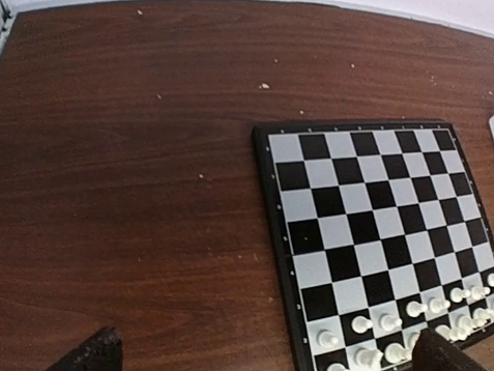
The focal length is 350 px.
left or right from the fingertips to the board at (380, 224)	Right.
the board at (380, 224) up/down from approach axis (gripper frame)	Down: 10.6 cm.
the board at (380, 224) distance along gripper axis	23.3 cm.
